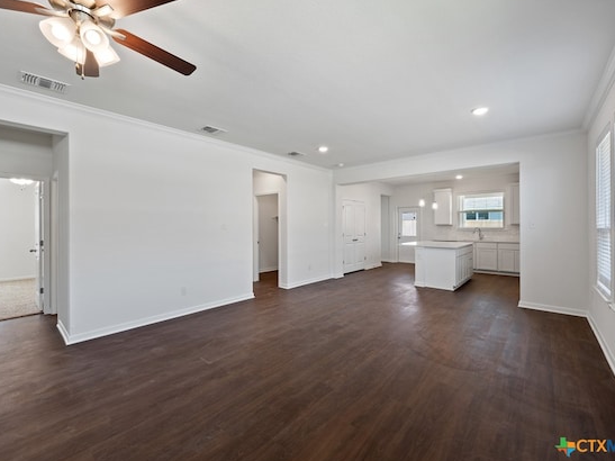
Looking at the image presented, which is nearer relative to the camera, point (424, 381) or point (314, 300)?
point (424, 381)

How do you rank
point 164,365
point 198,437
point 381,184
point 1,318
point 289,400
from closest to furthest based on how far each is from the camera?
point 198,437 → point 289,400 → point 164,365 → point 1,318 → point 381,184

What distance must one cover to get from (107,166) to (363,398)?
380 cm

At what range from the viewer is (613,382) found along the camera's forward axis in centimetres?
257

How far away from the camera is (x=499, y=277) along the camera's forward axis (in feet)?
24.9

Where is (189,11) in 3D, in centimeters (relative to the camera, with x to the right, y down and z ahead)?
(-78, -144, 184)

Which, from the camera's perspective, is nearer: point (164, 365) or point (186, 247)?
point (164, 365)

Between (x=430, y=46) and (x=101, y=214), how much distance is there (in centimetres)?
384

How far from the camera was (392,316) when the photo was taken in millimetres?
4279

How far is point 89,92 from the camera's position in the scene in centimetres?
289

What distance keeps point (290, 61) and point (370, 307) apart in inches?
147

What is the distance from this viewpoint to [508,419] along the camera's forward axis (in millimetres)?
2074

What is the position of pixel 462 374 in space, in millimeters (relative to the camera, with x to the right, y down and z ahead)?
(1386, 1301, 2664)

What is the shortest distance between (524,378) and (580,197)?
3.20 meters

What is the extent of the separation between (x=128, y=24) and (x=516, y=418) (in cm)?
387

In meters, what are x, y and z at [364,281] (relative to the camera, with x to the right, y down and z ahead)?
(1.33, 1.21, 6.86)

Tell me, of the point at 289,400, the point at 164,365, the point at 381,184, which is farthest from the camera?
the point at 381,184

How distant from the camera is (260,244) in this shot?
7.91 meters

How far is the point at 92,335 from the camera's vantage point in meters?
3.30

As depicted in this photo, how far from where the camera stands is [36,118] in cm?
292

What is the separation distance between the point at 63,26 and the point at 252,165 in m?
3.69

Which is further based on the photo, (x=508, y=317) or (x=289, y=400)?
(x=508, y=317)

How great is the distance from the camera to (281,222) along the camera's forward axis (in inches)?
242
